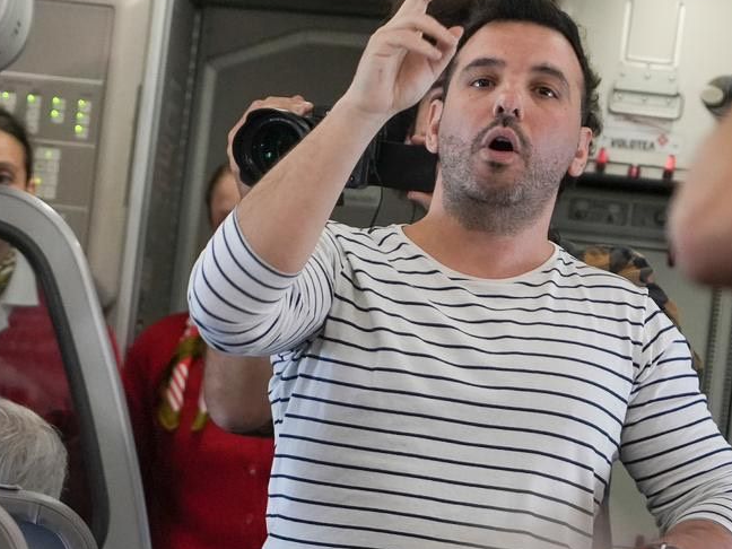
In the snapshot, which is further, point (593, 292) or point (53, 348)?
point (53, 348)

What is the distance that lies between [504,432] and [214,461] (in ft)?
5.59

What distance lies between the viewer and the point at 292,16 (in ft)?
26.8

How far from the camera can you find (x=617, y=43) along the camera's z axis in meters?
7.00

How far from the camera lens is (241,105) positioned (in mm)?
8109

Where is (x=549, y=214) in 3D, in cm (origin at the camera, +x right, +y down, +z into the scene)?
(27, -9, 321)

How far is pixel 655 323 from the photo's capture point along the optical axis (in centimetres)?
317

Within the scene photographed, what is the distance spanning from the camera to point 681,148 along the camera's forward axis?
692 cm

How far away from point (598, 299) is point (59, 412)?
171 centimetres

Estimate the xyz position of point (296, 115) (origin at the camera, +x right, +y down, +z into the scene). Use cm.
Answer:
(-11, -24, 325)

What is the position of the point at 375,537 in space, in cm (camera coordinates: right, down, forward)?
(1, 36, 293)

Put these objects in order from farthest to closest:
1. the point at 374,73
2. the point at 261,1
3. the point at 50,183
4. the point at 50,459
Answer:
the point at 261,1 > the point at 50,183 > the point at 50,459 > the point at 374,73

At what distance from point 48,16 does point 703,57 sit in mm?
2098

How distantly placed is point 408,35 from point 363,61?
0.07 metres

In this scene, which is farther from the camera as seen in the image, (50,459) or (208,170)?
(208,170)

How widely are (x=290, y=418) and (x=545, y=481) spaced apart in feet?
1.22

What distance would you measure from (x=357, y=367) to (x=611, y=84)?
416cm

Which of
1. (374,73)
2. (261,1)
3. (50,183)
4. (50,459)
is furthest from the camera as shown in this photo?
(261,1)

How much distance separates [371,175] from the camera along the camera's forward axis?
11.0ft

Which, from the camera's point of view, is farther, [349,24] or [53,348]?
[349,24]

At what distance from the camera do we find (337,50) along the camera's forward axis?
819 centimetres

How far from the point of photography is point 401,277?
3.08 m

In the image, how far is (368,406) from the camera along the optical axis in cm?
297
